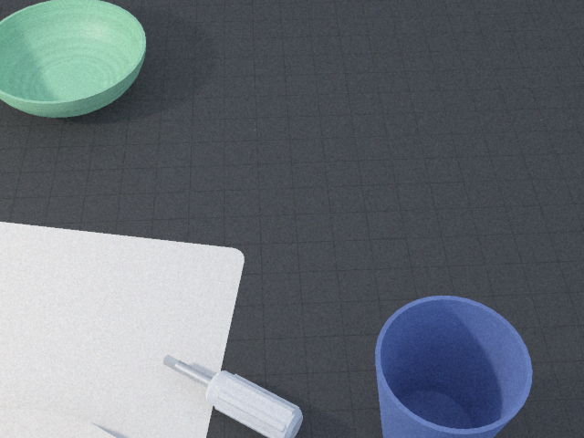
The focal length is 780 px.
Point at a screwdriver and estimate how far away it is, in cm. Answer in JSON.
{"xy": [245, 401], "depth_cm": 51.9}
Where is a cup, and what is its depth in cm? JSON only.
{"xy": [450, 370], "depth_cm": 52.8}
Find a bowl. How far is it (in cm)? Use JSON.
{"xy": [68, 57], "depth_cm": 77.4}
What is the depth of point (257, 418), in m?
0.51
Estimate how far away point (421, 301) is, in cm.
48.2
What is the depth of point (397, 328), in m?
0.48
